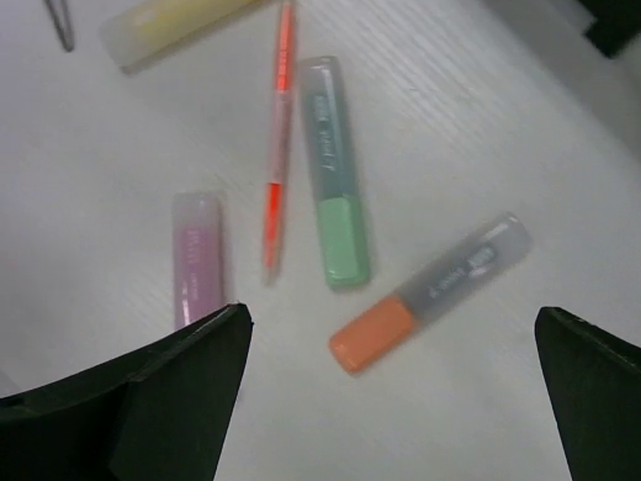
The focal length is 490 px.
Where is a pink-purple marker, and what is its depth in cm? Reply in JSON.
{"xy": [199, 287], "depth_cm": 24.8}
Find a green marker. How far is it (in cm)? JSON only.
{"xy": [324, 111], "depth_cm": 24.4}
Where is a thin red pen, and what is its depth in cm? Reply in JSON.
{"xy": [286, 41], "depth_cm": 25.3}
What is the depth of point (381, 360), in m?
0.259
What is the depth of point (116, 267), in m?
0.260
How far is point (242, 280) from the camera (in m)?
0.259
